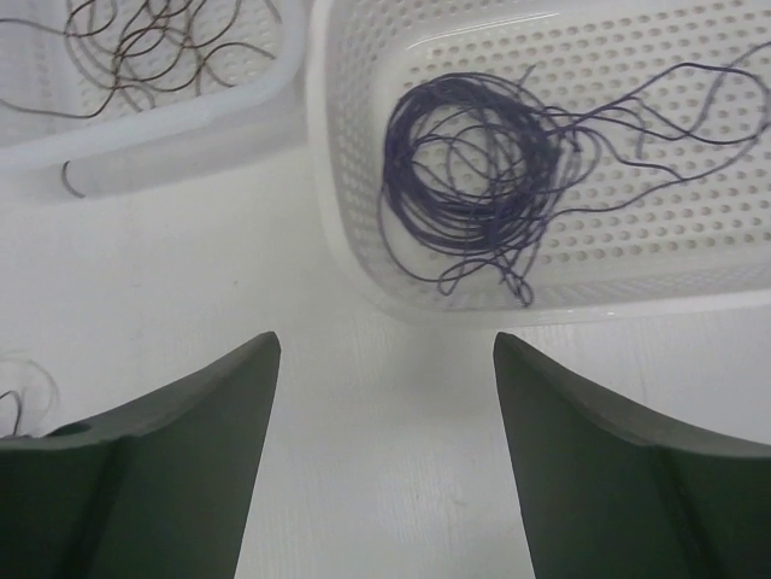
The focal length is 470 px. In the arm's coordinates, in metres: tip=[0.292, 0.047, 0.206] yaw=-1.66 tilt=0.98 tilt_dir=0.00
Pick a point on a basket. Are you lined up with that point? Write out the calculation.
Basket: at (689, 247)
Spot straight below the gripper: (424, 343)
Gap right in the picture ≈ 0.180 m
Gap up in the picture ≈ 0.063 m
Picture right, in the arm's axes = (cos(yaw), sin(yaw)) = (cos(-1.66), sin(-1.66)) = (-0.089, -0.996)
Picture up, in the arm's axes = (-sin(yaw), cos(yaw)) = (0.996, -0.089)
Move = gap right · picture right + gap up · picture up = 0.180 · (-0.089, -0.996) + 0.063 · (0.996, -0.089) = (0.047, -0.185) m
Goal = tip + move = (0.292, 0.047) + (0.047, -0.185) = (0.339, -0.138) m
Distance to move = √(0.047² + (-0.185)²) = 0.191 m
Lined up (within 0.02 m)? 0.191 ≥ 0.02, so no
